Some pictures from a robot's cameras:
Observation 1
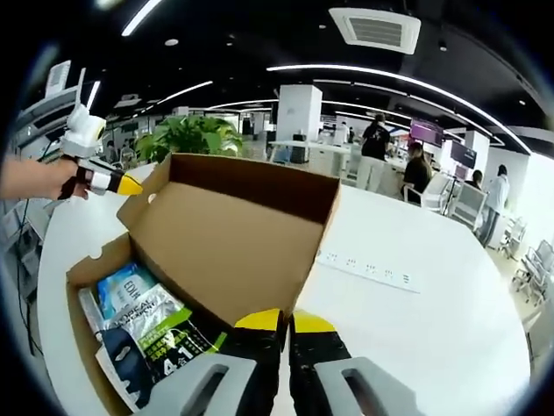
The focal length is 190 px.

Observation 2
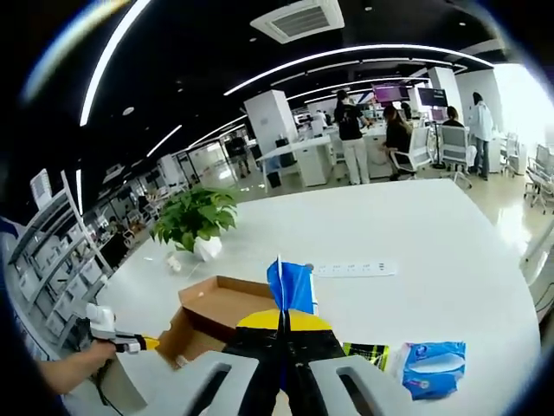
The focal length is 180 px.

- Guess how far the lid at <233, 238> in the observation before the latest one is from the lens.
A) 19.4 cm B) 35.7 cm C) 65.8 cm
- A
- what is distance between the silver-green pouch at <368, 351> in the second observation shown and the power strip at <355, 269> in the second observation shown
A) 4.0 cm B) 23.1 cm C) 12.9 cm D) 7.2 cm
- B
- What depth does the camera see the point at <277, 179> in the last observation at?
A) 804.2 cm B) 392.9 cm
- B
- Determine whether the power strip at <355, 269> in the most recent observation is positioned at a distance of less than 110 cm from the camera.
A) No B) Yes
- B
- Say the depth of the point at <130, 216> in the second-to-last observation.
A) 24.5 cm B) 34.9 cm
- A
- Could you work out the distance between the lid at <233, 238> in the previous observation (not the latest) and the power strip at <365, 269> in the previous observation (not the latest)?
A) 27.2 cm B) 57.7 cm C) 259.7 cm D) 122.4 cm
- A
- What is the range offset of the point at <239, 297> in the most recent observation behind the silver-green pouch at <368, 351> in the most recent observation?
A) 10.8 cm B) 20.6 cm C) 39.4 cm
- B
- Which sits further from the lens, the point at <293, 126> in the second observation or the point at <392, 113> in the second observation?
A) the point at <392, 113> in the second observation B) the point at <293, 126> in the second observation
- B
